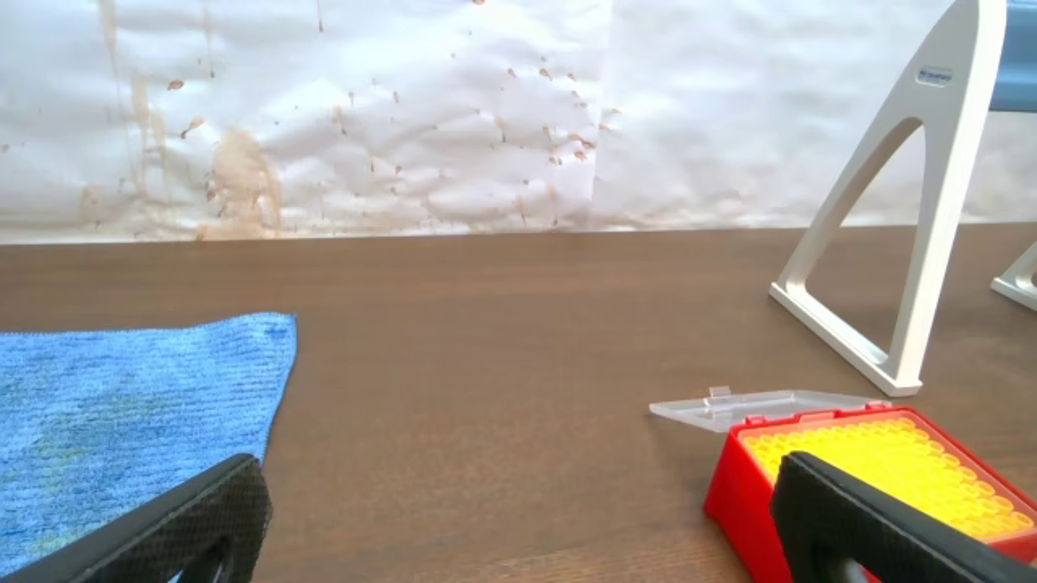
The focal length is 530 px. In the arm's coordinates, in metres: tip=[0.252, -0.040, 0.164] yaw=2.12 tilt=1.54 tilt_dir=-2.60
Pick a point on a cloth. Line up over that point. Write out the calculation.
Cloth: pixel (132, 404)
Going straight down, the gripper lands: below the image
Error right in the image: about -0.243 m
Error up in the image: about 0.181 m
Image right, in the arm's axes = (cos(yaw), sin(yaw)) = (cos(2.12), sin(2.12)) = (-0.522, 0.853)
Image up, in the arm's axes = (-sin(yaw), cos(yaw)) = (-0.853, -0.522)
Move = error right * image right + error up * image up = -0.243 * (-0.522, 0.853) + 0.181 * (-0.853, -0.522) = (-0.028, -0.302) m
Goal = tip + move = (0.252, -0.040) + (-0.028, -0.302) = (0.224, -0.342) m
Distance to move = sqrt((-0.028)^2 + (-0.302)^2) = 0.303 m
Lined up before the move (within 0.02 m)? 0.303 >= 0.02, so no
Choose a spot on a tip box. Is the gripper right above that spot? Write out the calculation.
Tip box: pixel (877, 470)
Going straight down, the gripper lands: below the image
Error right in the image: about 0.188 m
Error up in the image: about 0.133 m
Image right, in the arm's axes = (cos(yaw), sin(yaw)) = (cos(2.12), sin(2.12)) = (-0.522, 0.853)
Image up, in the arm's axes = (-sin(yaw), cos(yaw)) = (-0.853, -0.522)
Move = error right * image right + error up * image up = 0.188 * (-0.522, 0.853) + 0.133 * (-0.853, -0.522) = (-0.212, 0.091) m
Goal = tip + move = (0.252, -0.040) + (-0.212, 0.091) = (0.040, 0.051) m
Distance to move = sqrt((-0.212)^2 + 0.091^2) = 0.231 m
Lined up (within 0.02 m)? 0.231 >= 0.02, so no
